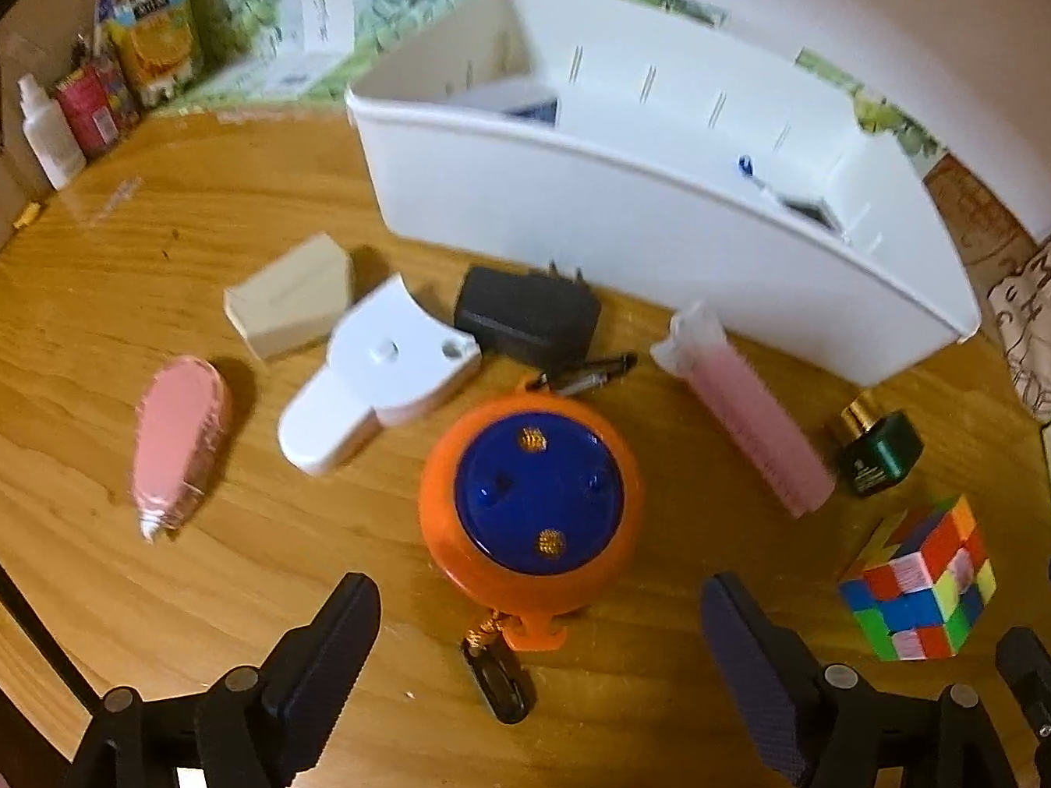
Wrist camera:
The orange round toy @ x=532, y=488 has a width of 7.1 cm.
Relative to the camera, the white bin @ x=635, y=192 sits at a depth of 15.9 cm.
